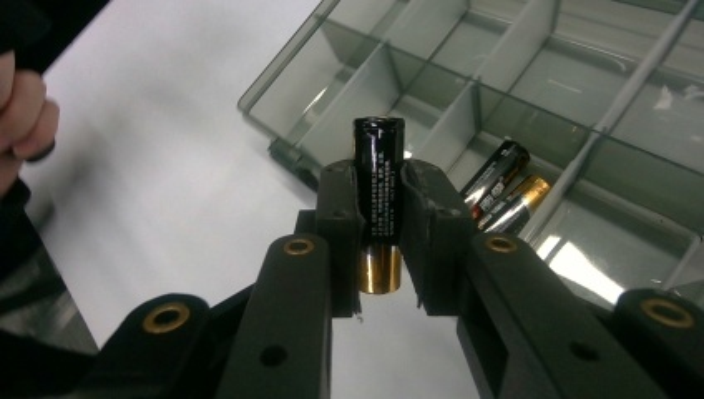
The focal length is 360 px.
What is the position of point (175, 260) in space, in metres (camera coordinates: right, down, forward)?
(-0.106, 0.037, 0.217)

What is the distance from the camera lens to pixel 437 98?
0.18m

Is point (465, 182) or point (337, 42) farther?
point (337, 42)

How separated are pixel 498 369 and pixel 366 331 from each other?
106 millimetres

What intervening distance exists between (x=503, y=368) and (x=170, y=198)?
0.23 metres

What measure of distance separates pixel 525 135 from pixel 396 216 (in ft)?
0.30

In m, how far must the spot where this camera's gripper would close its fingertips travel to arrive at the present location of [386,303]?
0.07

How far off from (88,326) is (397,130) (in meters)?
0.24

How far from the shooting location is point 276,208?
204mm

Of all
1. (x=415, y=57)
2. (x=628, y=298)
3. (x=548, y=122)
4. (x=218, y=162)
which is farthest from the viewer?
(x=218, y=162)

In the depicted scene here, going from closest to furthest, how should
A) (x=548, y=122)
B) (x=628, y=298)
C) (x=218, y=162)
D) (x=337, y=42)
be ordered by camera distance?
(x=628, y=298) < (x=548, y=122) < (x=337, y=42) < (x=218, y=162)

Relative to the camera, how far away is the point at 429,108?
0.19m

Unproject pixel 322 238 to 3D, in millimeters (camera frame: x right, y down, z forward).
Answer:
(-6, 8, 75)

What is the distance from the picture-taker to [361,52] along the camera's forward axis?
18.7cm

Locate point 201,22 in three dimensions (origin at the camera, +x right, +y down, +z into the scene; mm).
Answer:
(-122, -144, 292)

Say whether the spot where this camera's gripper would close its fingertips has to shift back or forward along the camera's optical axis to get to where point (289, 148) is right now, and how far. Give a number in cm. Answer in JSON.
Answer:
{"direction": "forward", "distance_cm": 5.3}

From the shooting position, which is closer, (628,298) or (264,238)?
(628,298)

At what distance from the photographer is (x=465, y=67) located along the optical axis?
0.19m

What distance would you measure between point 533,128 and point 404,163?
79 millimetres

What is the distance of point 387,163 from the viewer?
0.09 metres

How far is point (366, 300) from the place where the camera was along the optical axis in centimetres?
17.0

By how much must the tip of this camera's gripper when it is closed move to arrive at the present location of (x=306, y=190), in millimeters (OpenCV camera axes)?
(-34, -11, 89)

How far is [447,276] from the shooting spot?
79mm

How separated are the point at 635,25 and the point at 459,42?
8.0 cm

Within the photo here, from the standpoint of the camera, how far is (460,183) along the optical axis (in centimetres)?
17.2

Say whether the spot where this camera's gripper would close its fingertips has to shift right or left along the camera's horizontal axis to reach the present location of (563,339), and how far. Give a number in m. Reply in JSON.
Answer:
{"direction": "right", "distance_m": 0.021}

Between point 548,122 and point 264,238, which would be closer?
point 548,122
